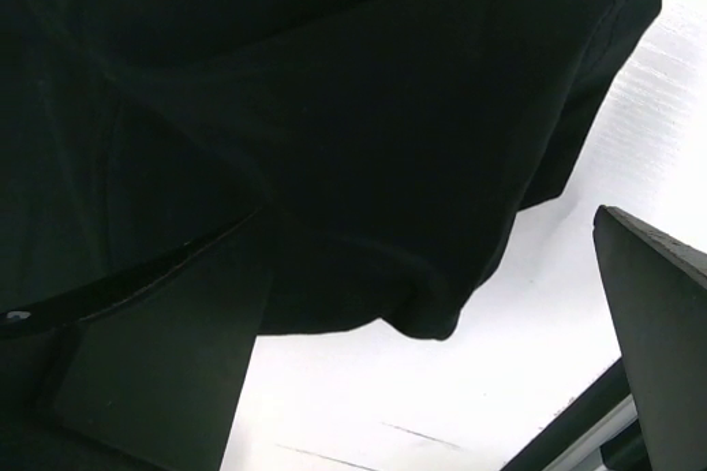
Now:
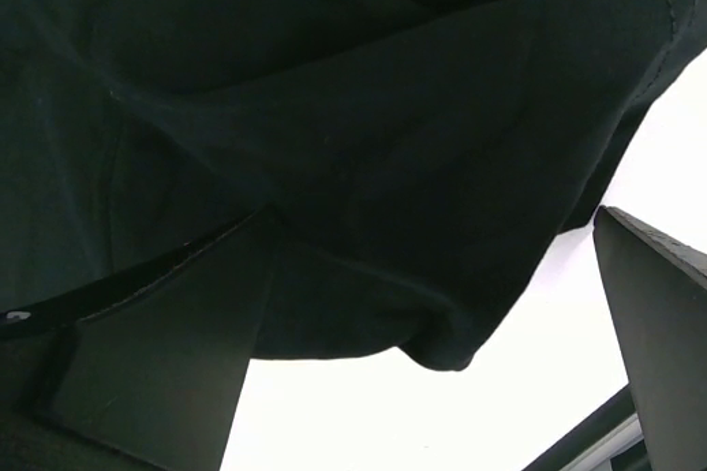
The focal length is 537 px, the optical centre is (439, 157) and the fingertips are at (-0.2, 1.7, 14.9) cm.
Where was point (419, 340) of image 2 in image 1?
[403, 310]
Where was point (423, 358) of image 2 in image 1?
[407, 328]
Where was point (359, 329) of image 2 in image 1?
[346, 303]
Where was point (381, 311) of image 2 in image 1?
[365, 285]
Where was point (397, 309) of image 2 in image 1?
[380, 281]
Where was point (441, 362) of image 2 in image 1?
[425, 332]
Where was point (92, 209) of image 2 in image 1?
[90, 186]
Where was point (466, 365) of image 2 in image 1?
[449, 333]
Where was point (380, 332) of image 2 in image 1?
[365, 305]
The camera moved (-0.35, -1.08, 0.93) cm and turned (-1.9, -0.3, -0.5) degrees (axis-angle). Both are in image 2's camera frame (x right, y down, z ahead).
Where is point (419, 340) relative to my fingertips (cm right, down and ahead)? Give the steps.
In image 1: (403, 310)
Lens distortion: small
Without the rotation = (403, 310) rotated by (1.9, 0.3, 0.5) degrees = (405, 291)
Shift in y = 291 - 340 = -49 px
Pixels from centre = 291 - 157 = 134 px
Depth = (focal length * move down - pixels from centre * move ahead) / shift = (537 * (-1.08) - 134 * 0.93) / (-49) = (-579.96 - 124.62) / (-49) = -704.58 / (-49) = 14.4 cm
Right of the camera = (x - centre x) * depth / focal length = (419 - 439) * 14.4 / 537 = -0.5 cm
Down from the camera = (y - centre y) * depth / focal length = (340 - 157) * 14.4 / 537 = 4.9 cm
Offset = (right, down, depth) - fingertips = (-0.5, 4.9, 14.4) - (-0.2, 1.7, 14.9) = (-0.3, 3.2, -0.5) cm
Between the fingers? maybe
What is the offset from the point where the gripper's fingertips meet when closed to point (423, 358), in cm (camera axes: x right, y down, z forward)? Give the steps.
In image 1: (407, 328)
Lens distortion: small
Without the rotation = (407, 328) rotated by (1.9, 0.3, 0.5) degrees = (409, 308)
Shift in y = 308 - 358 = -50 px
Pixels from centre = 308 - 157 = 151 px
Depth = (focal length * move down - pixels from centre * move ahead) / shift = (537 * (-1.08) - 151 * 0.93) / (-50) = (-579.96 - 140.43) / (-50) = -720.39 / (-50) = 14.4 cm
Right of the camera = (x - centre x) * depth / focal length = (423 - 439) * 14.4 / 537 = -0.4 cm
Down from the camera = (y - centre y) * depth / focal length = (358 - 157) * 14.4 / 537 = 5.4 cm
Offset = (right, down, depth) - fingertips = (-0.4, 5.4, 14.4) - (-0.2, 1.7, 14.9) = (-0.2, 3.7, -0.5) cm
Between the fingers? no
